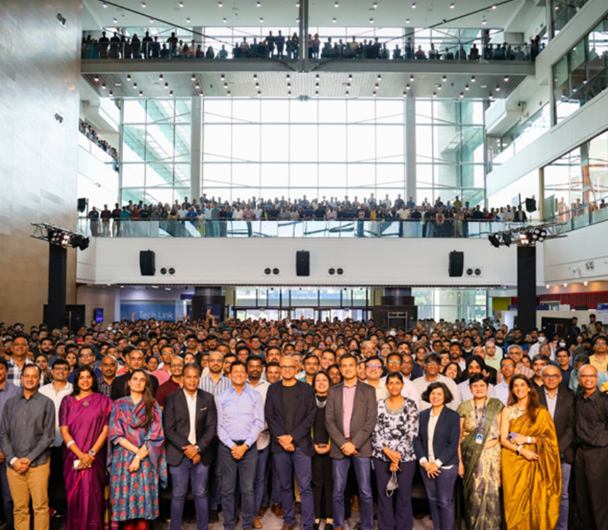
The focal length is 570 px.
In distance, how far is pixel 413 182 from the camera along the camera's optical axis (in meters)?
31.1

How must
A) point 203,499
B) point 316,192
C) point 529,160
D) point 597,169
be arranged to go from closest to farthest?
point 203,499 < point 597,169 < point 529,160 < point 316,192

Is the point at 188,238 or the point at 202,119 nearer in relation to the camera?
the point at 188,238

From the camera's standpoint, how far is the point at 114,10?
91.5 ft

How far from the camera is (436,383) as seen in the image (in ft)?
17.4

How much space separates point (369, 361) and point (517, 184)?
24.2 meters

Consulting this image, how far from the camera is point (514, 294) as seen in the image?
2681cm

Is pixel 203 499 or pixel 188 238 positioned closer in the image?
pixel 203 499

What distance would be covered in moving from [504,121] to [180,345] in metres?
24.6

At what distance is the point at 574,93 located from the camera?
2167 cm

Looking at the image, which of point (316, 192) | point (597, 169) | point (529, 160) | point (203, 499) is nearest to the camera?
point (203, 499)

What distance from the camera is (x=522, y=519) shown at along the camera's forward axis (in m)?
5.23

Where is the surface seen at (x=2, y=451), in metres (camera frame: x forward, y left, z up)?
(5.25, 2.77, -1.72)

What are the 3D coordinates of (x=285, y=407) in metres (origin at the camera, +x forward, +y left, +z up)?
(5.79, 0.19, -1.44)

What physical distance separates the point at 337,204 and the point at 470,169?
12.3 metres

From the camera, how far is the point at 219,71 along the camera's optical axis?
25.4 meters

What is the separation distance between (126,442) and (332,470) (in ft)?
6.67

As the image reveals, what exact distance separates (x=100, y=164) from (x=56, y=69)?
9.14m

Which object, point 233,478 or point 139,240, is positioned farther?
point 139,240

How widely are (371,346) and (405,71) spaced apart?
19.8 metres

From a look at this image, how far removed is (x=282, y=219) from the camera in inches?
879

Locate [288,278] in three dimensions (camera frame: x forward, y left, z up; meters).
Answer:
(22.48, 0.61, -0.52)

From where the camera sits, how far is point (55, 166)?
2041cm
